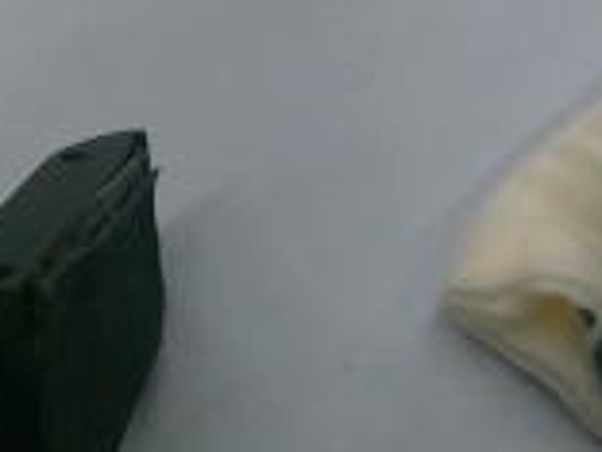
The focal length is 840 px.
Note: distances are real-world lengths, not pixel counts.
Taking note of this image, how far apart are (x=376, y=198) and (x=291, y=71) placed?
2.4 centimetres

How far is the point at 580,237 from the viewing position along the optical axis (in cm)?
9.5

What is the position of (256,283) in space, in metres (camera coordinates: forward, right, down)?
(0.108, -0.005, 0.007)

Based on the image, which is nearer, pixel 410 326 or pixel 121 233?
pixel 121 233

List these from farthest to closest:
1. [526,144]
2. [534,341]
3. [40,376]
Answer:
[526,144] > [534,341] > [40,376]

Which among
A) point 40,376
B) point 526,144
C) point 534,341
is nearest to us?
point 40,376

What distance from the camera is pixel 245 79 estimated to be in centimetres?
12.2

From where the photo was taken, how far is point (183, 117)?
11.9 centimetres

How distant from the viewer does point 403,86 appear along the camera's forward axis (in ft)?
0.398

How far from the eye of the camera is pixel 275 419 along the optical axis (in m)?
0.100

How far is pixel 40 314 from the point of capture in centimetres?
6.8

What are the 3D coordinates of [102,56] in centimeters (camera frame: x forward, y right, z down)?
(12.4, -2.9, -2.5)

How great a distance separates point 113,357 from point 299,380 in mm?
28

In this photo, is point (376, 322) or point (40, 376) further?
point (376, 322)

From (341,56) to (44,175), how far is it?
0.174 feet

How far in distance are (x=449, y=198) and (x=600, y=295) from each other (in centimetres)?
2.9

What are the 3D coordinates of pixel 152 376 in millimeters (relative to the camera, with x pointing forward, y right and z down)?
(102, -18, 18)

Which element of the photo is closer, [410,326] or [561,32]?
[410,326]

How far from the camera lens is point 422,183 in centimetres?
11.4

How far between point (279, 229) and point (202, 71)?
28 millimetres

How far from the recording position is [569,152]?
0.328 feet

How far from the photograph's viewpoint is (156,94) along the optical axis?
0.121 m

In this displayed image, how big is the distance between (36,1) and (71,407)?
3.04 inches
